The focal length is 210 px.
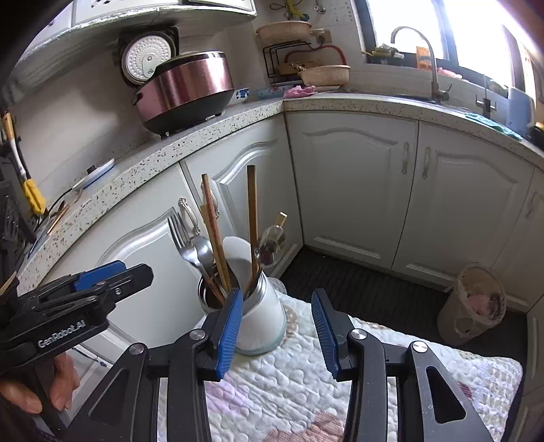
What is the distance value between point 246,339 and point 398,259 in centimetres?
79.0

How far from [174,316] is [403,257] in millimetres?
871

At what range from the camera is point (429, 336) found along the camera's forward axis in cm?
62.5

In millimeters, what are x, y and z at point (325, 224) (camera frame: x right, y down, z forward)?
(229, -75, 911)

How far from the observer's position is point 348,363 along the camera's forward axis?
0.212 ft

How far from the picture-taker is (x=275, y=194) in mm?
751

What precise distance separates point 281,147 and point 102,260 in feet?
2.131

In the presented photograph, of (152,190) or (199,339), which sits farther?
(152,190)

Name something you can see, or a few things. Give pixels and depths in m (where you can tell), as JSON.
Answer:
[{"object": "rice cooker", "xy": [187, 92], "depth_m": 0.395}, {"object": "fork", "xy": [180, 238]}, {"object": "small woven bin", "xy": [476, 303]}]

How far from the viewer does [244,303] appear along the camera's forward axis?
0.219 meters

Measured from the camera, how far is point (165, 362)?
63 mm

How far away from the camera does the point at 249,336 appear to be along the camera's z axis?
244 mm

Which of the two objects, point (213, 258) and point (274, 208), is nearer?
point (213, 258)

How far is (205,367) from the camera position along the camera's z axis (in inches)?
2.47

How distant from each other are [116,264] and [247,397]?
24.0 centimetres

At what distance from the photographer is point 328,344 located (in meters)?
0.078

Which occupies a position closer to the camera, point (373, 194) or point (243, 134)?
point (243, 134)

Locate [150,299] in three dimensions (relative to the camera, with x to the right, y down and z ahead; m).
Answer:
(-0.287, 0.135, 0.418)
